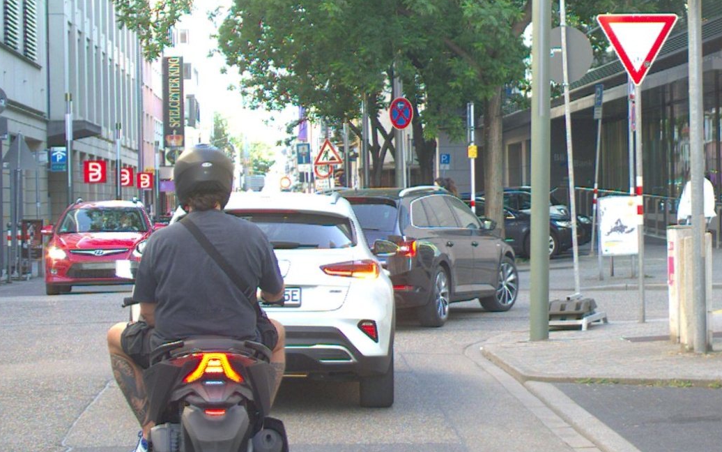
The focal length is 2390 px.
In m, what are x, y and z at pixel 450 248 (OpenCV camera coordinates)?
(0.94, 0.23, 24.90)

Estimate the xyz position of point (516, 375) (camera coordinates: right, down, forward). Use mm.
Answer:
(1282, 1226, 19747)

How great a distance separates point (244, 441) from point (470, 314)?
57.9 feet

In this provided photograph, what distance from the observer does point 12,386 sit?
18.3 meters

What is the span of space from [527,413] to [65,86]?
5780 cm

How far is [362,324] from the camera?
1572 centimetres

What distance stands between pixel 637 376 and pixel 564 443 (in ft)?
12.7

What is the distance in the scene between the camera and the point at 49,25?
6912 cm

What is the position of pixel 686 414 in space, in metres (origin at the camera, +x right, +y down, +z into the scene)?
(2.14, 1.23, 15.65)

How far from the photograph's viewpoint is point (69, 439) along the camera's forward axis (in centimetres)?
1466

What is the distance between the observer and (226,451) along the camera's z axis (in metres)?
9.65

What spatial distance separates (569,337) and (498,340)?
1.32 meters

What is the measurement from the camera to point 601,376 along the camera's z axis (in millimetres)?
18258

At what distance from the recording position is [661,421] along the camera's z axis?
50.0 feet

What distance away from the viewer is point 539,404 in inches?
670

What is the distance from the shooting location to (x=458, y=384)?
18622 millimetres

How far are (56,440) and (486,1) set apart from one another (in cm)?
2374

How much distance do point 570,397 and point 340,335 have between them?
2.33 metres
